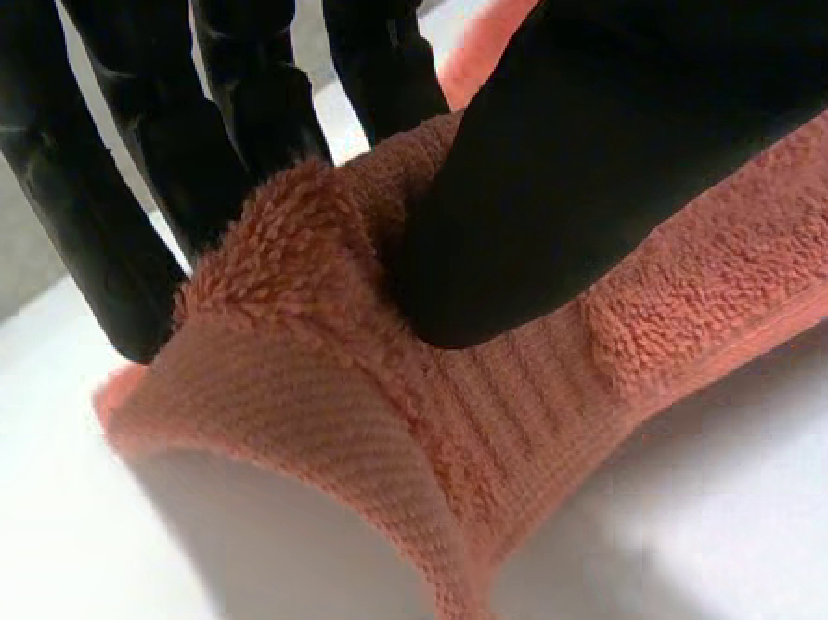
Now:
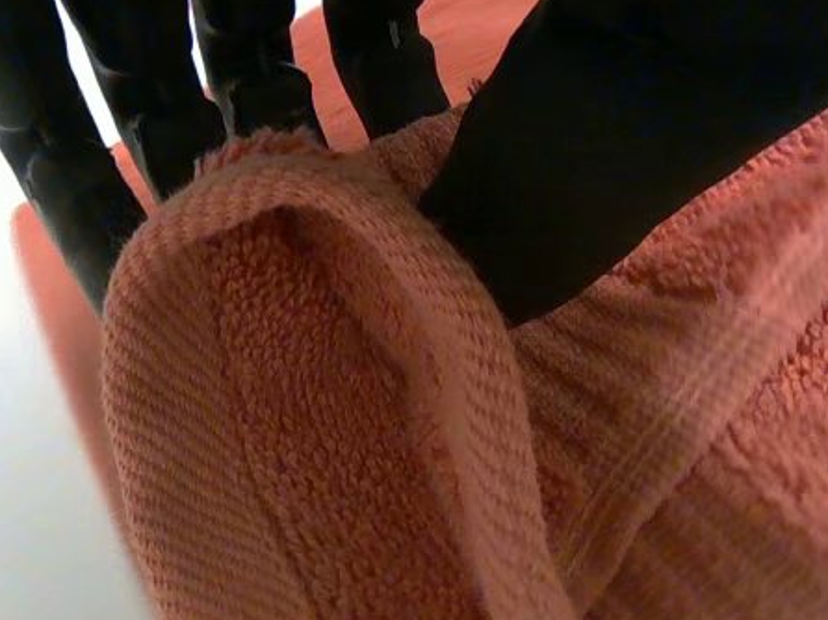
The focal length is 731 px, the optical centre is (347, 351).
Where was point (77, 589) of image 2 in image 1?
out of view
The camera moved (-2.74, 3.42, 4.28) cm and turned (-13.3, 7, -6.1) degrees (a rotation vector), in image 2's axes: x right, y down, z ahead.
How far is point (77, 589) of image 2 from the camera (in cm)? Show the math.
Match in image 1: out of view, so can't triangulate
Depth by eye ≈ 14.0 cm
